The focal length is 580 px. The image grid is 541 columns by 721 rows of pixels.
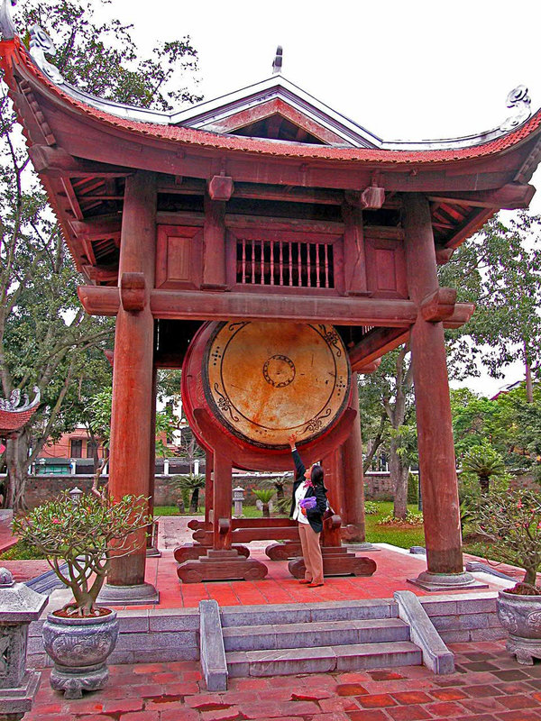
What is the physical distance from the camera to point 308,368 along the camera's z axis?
7.13m

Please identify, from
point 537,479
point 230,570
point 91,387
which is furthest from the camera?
point 91,387

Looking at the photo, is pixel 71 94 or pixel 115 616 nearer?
pixel 115 616

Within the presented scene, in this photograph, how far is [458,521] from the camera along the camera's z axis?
6.16m

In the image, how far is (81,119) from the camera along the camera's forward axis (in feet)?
18.5

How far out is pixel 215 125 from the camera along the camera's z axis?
7.09 meters

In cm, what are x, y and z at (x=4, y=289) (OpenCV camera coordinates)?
(-792, -211, 1717)

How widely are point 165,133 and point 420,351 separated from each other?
12.0ft

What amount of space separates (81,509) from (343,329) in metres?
5.32

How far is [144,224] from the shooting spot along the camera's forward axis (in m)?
6.29

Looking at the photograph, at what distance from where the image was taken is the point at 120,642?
480 cm

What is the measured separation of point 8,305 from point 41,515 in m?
15.5

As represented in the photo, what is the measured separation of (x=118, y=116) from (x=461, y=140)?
4.11 meters

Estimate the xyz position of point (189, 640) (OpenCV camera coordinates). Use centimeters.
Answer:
(-69, 239, 493)

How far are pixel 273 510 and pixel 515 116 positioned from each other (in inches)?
717

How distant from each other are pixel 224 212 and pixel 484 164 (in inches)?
116

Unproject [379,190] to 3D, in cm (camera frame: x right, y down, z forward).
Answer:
(118, -185, 626)

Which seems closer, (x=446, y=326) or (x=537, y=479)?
(x=446, y=326)

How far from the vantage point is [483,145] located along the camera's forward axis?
677 cm

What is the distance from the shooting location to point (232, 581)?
21.2 ft

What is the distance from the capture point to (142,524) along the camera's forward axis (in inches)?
216

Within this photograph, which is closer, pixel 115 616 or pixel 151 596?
pixel 115 616

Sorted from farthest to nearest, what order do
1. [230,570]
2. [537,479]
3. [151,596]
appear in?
[537,479], [230,570], [151,596]
